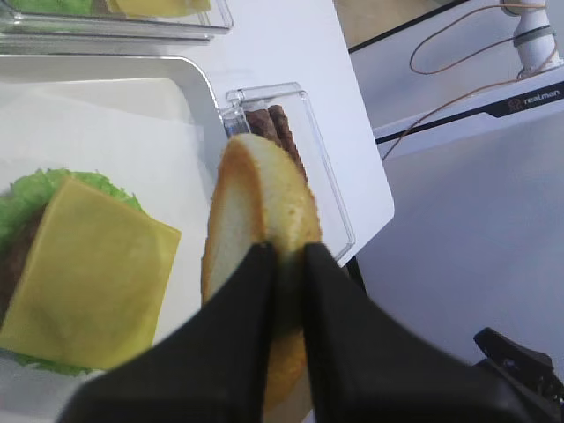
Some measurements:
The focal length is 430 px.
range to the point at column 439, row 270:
187.0 centimetres
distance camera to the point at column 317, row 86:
62.6 centimetres
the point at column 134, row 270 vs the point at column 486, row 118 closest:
The point at column 134, row 270
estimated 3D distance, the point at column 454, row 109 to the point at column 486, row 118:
8.2 centimetres
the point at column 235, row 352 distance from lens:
6.6 centimetres
